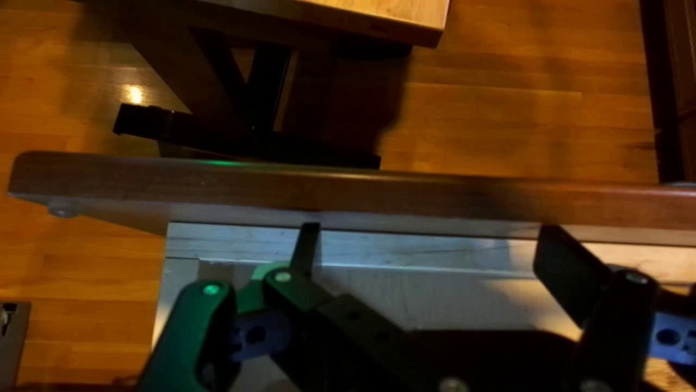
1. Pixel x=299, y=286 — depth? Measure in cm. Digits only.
11.1
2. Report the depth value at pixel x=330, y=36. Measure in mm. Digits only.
381
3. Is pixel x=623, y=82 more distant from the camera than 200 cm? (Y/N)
N.
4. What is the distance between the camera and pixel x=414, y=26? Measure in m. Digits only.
0.326
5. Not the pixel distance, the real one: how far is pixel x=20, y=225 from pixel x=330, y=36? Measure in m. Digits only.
1.027
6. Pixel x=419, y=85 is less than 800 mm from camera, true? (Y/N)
N.
